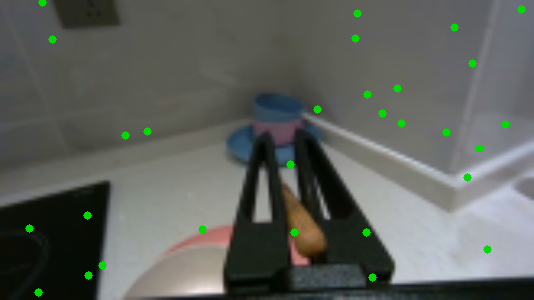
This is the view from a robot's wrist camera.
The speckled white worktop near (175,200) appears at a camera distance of 43 cm.
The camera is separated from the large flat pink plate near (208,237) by 31 cm.
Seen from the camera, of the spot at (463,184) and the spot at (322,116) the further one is the spot at (322,116).
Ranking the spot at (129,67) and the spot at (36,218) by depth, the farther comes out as the spot at (129,67).
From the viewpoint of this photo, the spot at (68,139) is 50 cm away.
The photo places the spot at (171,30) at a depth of 51 cm.
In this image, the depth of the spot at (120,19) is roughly 47 cm.
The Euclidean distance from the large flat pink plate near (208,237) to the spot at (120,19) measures 41 cm.
